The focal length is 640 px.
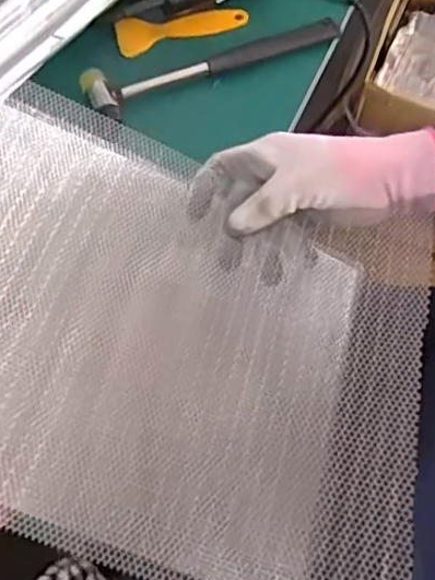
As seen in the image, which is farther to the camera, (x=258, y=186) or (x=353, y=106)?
(x=353, y=106)

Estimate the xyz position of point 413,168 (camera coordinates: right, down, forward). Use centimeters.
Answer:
(13.5, -8.5, 44.2)

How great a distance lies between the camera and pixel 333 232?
1.577ft

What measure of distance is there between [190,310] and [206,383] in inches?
2.00

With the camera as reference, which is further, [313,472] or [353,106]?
[353,106]

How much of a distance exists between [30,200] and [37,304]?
0.075 metres

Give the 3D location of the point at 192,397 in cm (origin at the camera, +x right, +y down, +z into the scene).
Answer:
(-1.8, 7.0, 45.9)

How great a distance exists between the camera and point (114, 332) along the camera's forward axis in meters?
0.459

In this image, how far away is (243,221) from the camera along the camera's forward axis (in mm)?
455

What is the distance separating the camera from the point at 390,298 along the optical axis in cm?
46.0

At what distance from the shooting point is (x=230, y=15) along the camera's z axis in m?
0.594

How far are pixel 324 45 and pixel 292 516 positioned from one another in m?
0.402

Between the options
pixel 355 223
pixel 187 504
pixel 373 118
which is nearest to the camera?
pixel 187 504

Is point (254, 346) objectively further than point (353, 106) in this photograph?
No

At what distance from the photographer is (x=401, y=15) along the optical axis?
78.7 centimetres

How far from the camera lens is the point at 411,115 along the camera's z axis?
0.710 meters

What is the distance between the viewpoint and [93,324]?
0.457 meters

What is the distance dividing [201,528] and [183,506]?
1.7cm

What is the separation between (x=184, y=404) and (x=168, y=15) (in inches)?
14.07

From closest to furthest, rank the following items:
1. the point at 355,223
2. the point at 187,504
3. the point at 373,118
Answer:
the point at 187,504, the point at 355,223, the point at 373,118

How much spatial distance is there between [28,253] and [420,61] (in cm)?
57.0

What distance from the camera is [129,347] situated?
46.0cm

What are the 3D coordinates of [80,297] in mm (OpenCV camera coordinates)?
(-98, 4, 457)
